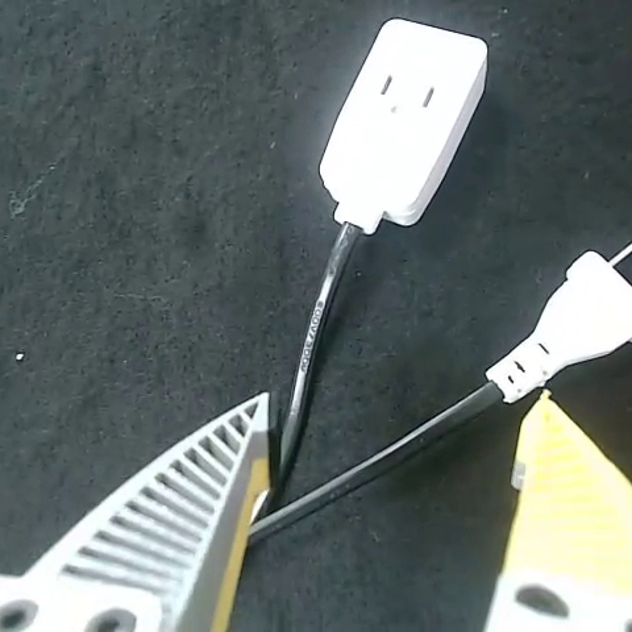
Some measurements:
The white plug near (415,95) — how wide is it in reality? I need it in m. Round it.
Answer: around 0.03 m
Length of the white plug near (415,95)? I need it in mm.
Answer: around 55 mm
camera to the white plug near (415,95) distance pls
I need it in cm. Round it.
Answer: around 16 cm
